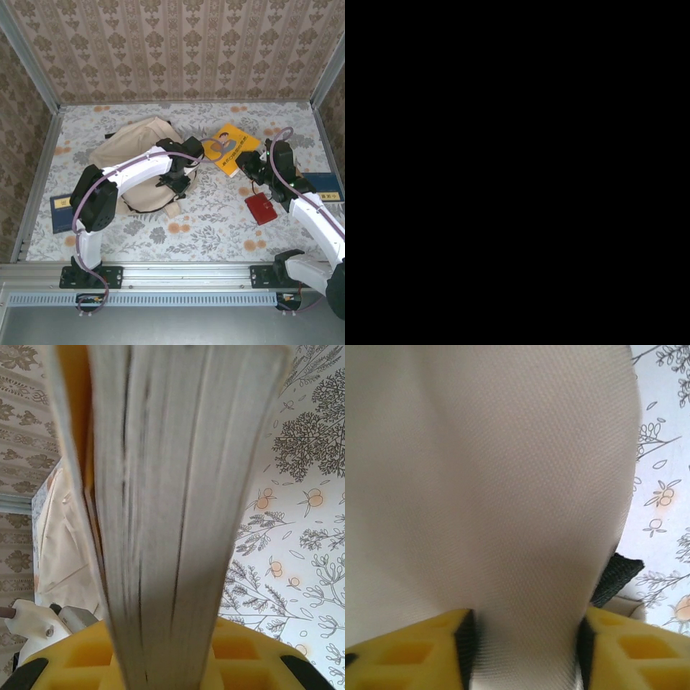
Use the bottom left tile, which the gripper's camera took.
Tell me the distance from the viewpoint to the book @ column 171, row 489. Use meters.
Roughly 0.048 meters.

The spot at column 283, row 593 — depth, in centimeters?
Roughly 24.9 centimeters.

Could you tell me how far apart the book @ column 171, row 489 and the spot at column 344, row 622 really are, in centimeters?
Roughly 22.5 centimeters.

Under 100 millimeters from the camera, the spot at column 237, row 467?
Yep.

